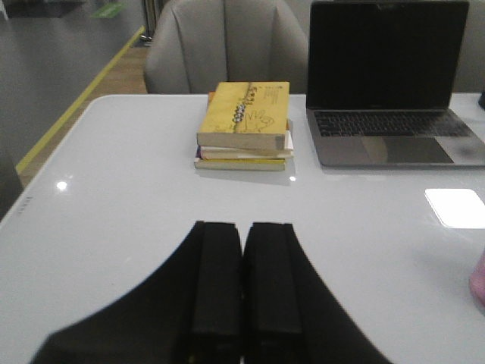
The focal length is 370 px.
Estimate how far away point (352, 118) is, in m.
0.75
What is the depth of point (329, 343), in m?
0.07
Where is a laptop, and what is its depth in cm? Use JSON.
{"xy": [383, 57], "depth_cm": 74.7}
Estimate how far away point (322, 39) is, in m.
0.73
